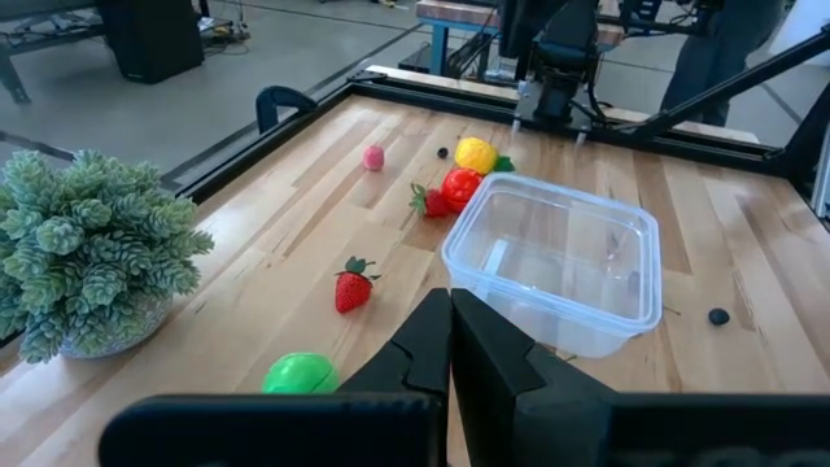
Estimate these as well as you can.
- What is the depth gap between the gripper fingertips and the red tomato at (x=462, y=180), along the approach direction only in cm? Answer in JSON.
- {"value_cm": 38.3}
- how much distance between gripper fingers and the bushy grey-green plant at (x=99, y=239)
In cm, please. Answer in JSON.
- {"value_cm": 25.5}
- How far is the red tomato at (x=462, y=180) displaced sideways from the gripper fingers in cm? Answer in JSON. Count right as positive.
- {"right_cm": 3.9}
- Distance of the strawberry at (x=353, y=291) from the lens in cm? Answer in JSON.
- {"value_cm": 36.5}
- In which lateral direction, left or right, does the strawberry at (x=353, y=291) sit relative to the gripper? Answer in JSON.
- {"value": "left"}
